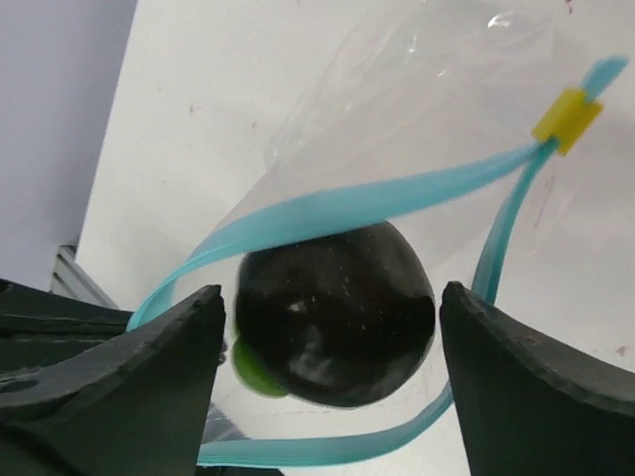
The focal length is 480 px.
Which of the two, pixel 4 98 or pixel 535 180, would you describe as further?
pixel 4 98

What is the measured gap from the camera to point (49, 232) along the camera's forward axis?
26.44 inches

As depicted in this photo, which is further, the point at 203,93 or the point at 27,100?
the point at 27,100

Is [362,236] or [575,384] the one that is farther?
[362,236]

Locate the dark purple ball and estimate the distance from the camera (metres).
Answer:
(336, 312), 0.134 metres

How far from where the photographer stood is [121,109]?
0.59 metres

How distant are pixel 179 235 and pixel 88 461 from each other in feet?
1.51

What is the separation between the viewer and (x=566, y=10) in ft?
0.92

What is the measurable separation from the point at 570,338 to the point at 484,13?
21.4cm

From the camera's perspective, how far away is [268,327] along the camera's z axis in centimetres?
13.9

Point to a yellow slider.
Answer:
[566, 114]

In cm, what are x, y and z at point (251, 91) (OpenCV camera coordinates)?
(-6.1, -13.6, 44.9)

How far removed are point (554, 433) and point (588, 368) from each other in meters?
0.01

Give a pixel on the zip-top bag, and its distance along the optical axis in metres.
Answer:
(397, 90), 0.351 metres

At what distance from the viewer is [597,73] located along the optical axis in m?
0.26

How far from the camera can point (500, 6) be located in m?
0.30

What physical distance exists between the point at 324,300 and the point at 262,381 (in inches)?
1.38

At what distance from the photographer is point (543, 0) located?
0.29 m

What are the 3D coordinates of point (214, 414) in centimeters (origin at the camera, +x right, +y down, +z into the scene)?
(-10.0, 17.3, 47.3)

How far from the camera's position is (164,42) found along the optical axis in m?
0.54
